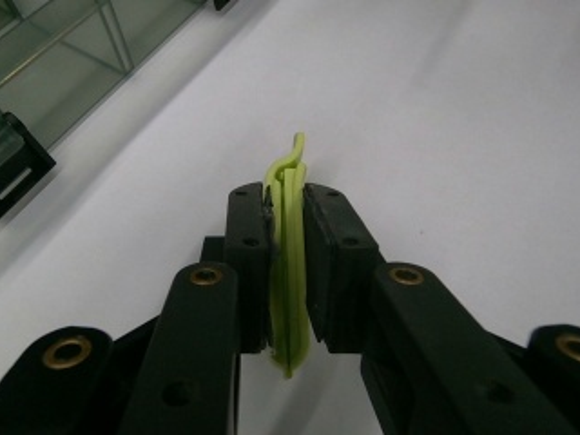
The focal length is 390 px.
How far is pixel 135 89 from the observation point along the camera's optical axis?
0.145 meters

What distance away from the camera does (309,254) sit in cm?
9.2

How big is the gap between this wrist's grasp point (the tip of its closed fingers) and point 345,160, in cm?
3.7

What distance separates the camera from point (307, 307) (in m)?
0.093

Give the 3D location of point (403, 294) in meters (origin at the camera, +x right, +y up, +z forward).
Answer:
(0.019, -0.013, 0.070)

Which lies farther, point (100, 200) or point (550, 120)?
point (550, 120)

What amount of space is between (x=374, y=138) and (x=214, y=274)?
89 millimetres

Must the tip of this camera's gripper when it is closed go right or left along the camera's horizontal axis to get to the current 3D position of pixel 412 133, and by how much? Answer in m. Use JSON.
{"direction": "right", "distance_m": 0.042}

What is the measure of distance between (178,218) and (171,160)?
0.023 metres

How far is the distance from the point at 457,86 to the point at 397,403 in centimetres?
12.6

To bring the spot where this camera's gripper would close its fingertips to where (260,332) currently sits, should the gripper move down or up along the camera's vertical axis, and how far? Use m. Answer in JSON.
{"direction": "down", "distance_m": 0.022}

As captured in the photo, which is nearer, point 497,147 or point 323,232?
point 323,232

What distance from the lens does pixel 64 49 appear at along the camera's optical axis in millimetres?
114

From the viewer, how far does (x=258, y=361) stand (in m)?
0.097

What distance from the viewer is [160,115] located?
14.1cm

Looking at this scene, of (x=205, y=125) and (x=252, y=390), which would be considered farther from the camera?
(x=205, y=125)

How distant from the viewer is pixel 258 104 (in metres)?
0.145

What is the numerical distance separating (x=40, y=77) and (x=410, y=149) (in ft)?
0.396

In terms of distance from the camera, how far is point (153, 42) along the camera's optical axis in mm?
150

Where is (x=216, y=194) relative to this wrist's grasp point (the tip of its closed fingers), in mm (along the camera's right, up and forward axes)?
(-25, 9, 16)

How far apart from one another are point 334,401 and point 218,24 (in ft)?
0.484

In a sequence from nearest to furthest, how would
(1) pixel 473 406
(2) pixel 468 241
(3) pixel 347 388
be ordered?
(1) pixel 473 406 < (3) pixel 347 388 < (2) pixel 468 241

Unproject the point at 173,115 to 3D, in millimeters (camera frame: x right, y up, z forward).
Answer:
(-43, 37, 141)

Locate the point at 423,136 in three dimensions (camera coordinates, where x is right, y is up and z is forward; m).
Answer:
(0.046, 0.028, 0.142)

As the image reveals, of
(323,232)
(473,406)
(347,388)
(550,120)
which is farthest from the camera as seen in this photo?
(550,120)

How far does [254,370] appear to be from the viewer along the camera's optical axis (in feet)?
0.320
